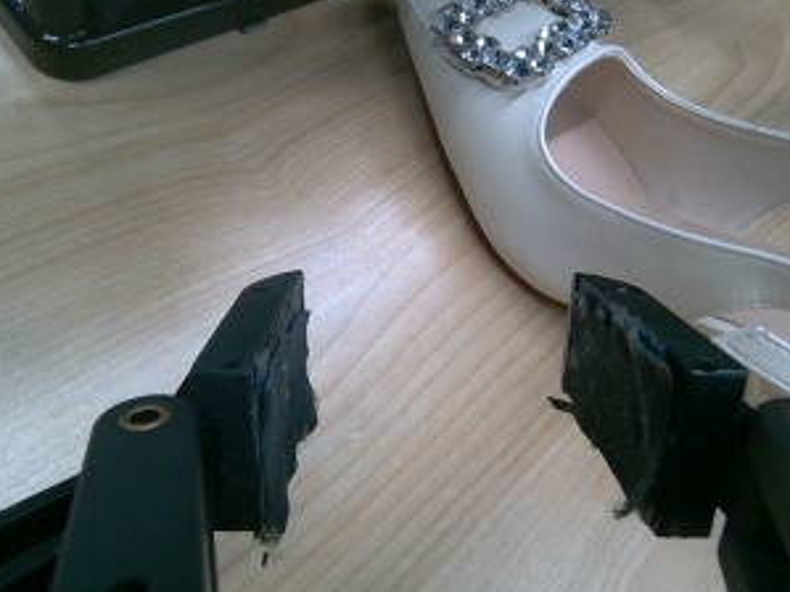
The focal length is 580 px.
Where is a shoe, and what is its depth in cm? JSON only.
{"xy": [630, 188], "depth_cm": 22.9}
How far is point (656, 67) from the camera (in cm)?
27.2
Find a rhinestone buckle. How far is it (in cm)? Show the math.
Position in the image: (505, 67)
Edge pixels: (439, 39), (590, 39)
Apparent size = 590 - 439 = 151 px
Actual size ≈ 4.9 cm
Depth = focal length · actual size / apparent size = 580 · 4.9 / 151 = 18.8 cm
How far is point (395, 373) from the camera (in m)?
0.17
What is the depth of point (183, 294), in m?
0.16
